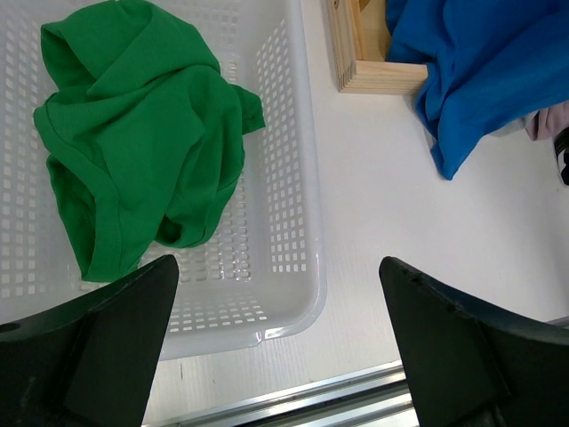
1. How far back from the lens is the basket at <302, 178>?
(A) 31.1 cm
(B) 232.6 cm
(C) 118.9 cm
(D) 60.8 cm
(A) 31.1 cm
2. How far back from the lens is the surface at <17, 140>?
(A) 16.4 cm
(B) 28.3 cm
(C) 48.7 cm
(B) 28.3 cm
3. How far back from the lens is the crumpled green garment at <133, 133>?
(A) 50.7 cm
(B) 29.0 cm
(B) 29.0 cm
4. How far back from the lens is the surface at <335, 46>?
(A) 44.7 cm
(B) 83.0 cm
(A) 44.7 cm
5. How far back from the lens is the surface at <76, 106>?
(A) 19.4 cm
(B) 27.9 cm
(B) 27.9 cm
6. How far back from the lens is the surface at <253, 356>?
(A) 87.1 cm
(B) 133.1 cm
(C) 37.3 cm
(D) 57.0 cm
(C) 37.3 cm
